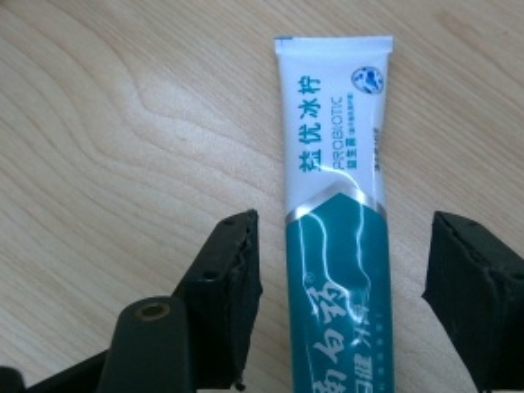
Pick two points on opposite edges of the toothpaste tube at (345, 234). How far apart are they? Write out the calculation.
True size: about 3.4 cm
Endpoints: (286, 234), (387, 234)
Size in pixels = 387 - 286 = 101 px
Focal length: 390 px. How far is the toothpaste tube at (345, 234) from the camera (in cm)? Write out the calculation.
Depth = focal length * true size / size in pixels = 390 * 3.4 / 101 = 13.1 cm
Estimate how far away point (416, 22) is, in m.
0.164
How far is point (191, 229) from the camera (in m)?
0.149
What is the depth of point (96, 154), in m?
0.153
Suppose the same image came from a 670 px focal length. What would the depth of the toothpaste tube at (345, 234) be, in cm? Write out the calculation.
Depth = focal length * true size / size in pixels = 670 * 3.4 / 101 = 22.6 cm
